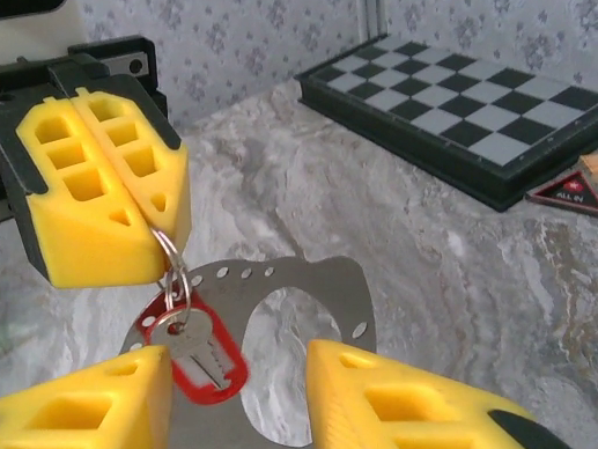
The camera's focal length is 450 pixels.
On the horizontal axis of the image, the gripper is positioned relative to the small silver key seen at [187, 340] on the right.
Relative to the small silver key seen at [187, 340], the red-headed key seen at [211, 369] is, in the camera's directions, 0.2 in right, 0.4 in down and 0.2 in forward.
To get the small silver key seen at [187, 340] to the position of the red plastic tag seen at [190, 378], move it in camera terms 0.0 in right, 0.5 in down and 0.1 in forward.
